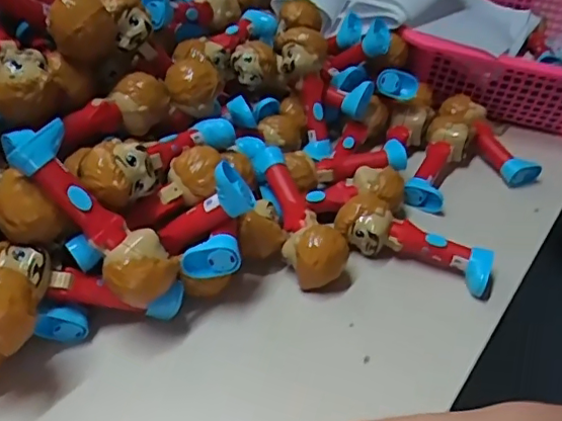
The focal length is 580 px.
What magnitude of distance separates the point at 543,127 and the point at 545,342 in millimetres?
1000

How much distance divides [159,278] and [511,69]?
436 mm

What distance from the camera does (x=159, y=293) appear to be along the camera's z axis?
0.37 m

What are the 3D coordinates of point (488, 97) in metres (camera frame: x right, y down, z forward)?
(0.232, -0.126, 0.644)

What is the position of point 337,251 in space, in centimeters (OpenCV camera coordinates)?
(4.2, 3.0, 42.8)

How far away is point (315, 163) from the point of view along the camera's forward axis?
0.51 meters

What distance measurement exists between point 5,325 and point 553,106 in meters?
0.57

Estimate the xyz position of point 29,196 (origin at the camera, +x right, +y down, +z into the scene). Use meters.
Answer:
(-0.152, -0.008, 0.354)

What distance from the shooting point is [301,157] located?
1.652 ft

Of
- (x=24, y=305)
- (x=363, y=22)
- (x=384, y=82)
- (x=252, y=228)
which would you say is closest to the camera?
(x=24, y=305)

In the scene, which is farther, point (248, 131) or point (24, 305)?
point (248, 131)

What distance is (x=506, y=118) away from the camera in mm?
659

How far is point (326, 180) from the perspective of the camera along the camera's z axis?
0.52 metres

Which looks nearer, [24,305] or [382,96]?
[24,305]

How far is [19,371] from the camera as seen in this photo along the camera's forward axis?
0.37 meters

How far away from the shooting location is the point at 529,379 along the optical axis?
1496 mm

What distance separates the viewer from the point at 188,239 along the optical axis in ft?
1.32

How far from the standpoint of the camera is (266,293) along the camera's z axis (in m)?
0.43

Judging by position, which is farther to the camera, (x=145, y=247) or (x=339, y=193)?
(x=339, y=193)

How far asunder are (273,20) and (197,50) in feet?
0.32

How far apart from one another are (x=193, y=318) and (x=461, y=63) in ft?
1.29

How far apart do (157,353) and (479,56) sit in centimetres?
43.3

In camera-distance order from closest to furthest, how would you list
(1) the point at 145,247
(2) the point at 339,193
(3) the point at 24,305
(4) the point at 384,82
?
1. (3) the point at 24,305
2. (1) the point at 145,247
3. (2) the point at 339,193
4. (4) the point at 384,82
